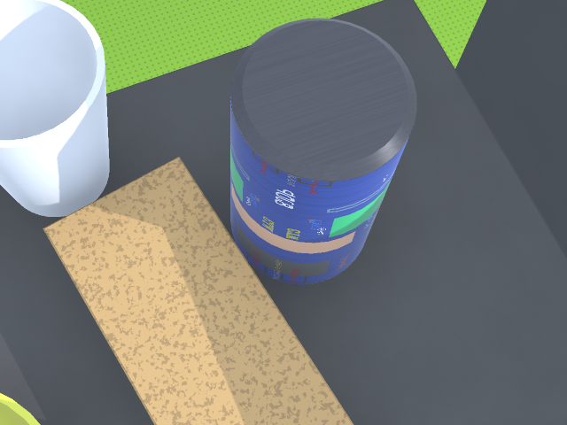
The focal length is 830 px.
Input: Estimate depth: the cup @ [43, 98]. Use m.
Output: around 0.388 metres
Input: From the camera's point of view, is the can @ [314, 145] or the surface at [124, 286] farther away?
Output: the surface at [124, 286]
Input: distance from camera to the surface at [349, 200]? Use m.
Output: around 0.300 metres
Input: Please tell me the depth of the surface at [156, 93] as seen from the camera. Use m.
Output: around 0.425 metres
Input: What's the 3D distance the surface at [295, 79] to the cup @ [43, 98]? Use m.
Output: around 0.152 metres
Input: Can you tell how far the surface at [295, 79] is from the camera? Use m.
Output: around 0.290 metres
